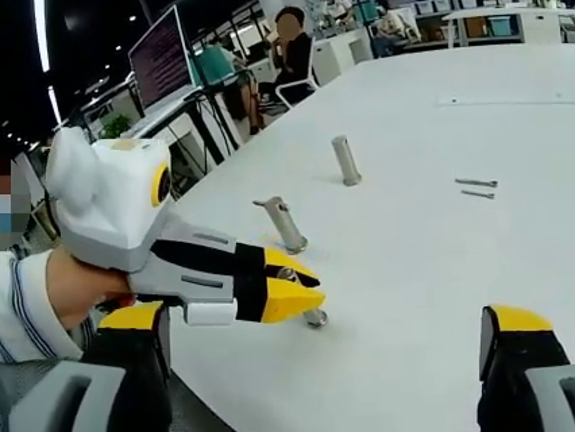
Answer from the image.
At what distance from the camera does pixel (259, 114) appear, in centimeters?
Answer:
235.1 cm.
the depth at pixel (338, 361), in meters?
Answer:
0.191 m.
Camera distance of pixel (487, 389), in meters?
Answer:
0.079 m.
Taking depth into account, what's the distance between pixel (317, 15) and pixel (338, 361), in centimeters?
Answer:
604.3 cm.
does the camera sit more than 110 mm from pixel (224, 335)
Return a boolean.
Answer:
True
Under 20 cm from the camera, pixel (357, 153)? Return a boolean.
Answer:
False
